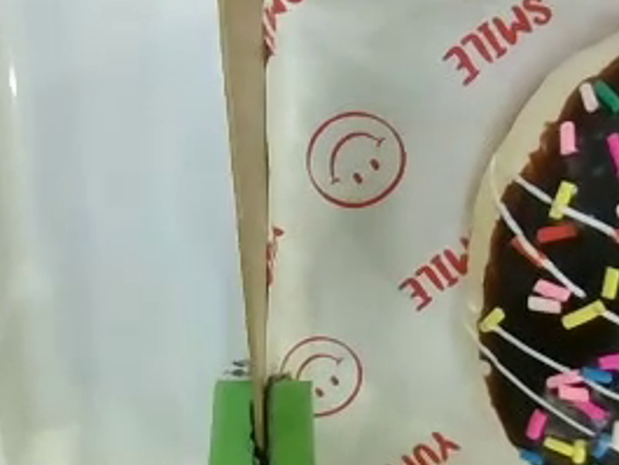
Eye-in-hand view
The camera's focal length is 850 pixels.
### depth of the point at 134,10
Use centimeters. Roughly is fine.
15

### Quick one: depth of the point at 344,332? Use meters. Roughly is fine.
0.16

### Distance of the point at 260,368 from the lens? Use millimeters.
150

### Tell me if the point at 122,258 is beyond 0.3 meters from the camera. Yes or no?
no

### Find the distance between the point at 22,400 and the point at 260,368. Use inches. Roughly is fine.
2

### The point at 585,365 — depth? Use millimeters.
131

